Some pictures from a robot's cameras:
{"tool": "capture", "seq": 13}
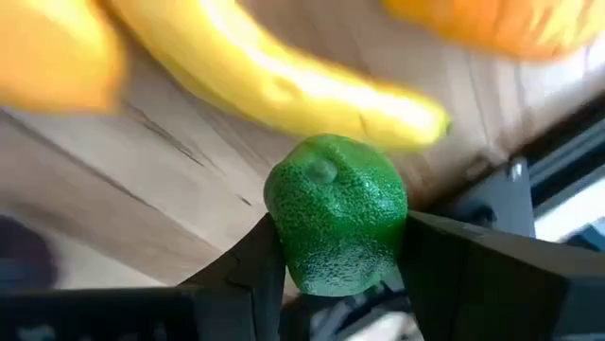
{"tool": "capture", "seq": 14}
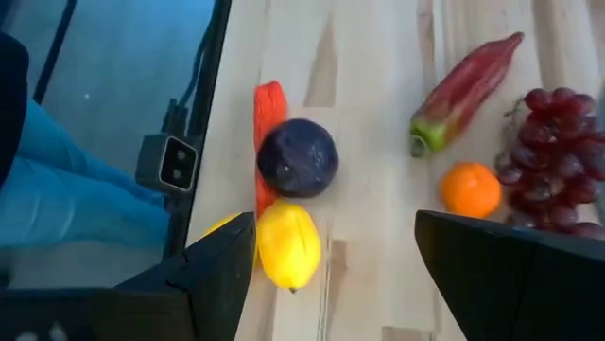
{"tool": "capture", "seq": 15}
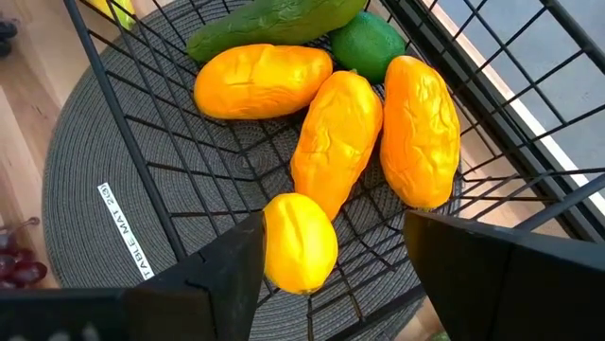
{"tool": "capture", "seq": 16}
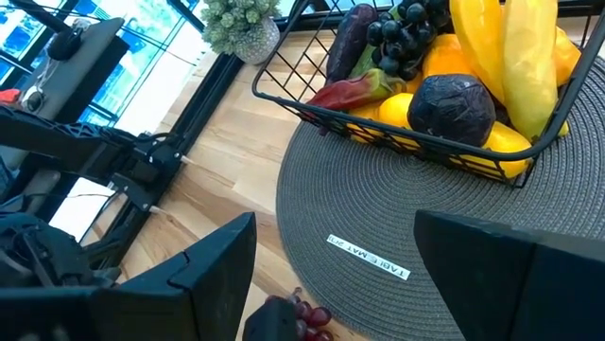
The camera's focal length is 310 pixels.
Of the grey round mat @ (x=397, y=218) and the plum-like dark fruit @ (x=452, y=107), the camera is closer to the plum-like dark fruit.
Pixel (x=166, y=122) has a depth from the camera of sixty-nine centimetres.
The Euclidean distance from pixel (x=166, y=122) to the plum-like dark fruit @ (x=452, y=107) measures sixty-four centimetres.
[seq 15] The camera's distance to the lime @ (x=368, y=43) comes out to twenty-four centimetres.
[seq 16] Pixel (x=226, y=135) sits fifty-five centimetres from the camera.
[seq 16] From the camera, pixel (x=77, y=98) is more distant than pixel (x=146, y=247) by twenty-five centimetres.
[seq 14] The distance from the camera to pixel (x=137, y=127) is one hundred forty-two centimetres.
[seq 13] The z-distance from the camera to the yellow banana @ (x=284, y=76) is eleven centimetres.
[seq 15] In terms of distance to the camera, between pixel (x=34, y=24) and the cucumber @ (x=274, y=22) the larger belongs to pixel (x=34, y=24).
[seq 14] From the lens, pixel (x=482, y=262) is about seven centimetres away.
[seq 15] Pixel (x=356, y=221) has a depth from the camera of twenty-six centimetres.
